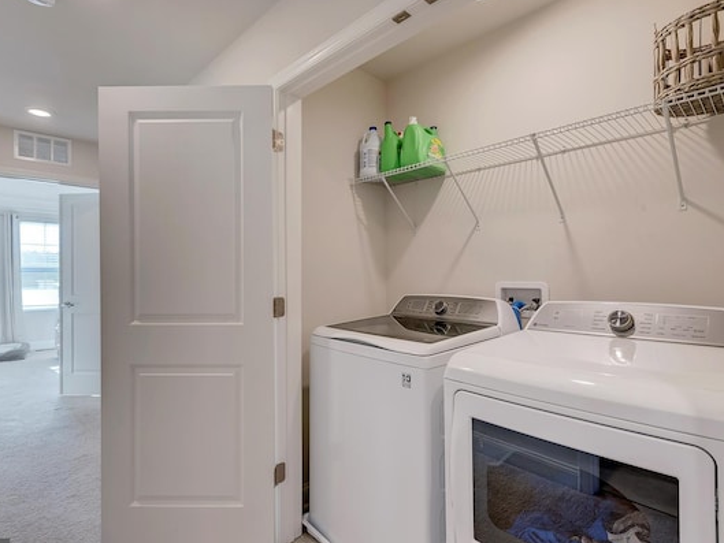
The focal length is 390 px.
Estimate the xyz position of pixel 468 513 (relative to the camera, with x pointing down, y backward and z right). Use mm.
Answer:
(668, -1082, 293)

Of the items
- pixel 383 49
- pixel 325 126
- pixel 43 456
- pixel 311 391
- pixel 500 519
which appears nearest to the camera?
pixel 500 519

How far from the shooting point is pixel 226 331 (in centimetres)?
161

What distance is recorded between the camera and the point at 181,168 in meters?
1.60

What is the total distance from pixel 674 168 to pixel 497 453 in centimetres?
119

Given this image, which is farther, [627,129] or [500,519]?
[627,129]

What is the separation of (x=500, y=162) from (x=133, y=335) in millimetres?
1800

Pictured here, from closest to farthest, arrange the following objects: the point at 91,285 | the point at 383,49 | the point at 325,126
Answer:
the point at 383,49, the point at 325,126, the point at 91,285

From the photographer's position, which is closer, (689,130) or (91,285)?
(689,130)

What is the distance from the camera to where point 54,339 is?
6023 mm

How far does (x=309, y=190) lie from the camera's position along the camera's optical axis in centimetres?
195

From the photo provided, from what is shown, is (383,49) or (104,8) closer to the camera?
(383,49)

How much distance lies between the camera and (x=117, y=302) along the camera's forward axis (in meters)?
1.58

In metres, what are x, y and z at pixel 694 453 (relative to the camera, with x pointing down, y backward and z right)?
(0.34, -0.74, 0.62)

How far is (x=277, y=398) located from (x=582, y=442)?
1.19m

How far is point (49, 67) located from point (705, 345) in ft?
10.7

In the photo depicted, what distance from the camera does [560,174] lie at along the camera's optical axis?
1707 millimetres

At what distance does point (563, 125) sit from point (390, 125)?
0.83m

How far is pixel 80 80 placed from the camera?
2.37 metres

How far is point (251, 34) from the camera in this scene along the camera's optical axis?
1868mm

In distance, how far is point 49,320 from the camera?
6.12 metres

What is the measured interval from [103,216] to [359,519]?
156 cm

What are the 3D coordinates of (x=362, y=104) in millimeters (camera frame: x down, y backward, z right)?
(-942, -2237, -3)
